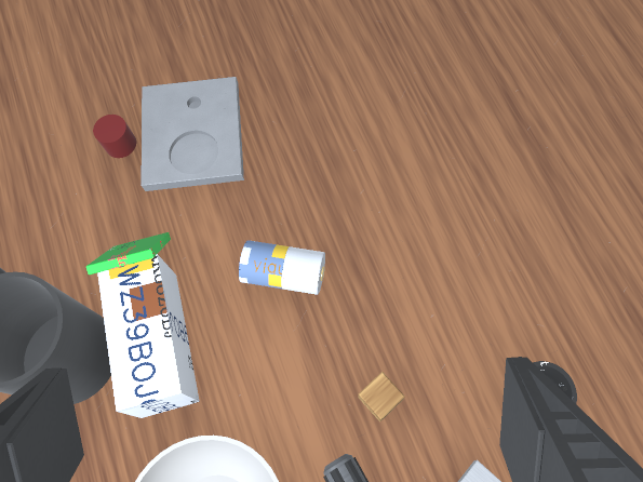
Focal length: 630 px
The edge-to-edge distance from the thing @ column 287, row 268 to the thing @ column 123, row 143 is 14.2cm.
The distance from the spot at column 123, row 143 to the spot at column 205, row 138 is 6.7cm.
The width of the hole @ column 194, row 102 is 1.2cm.
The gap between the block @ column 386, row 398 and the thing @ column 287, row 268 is 7.6cm.
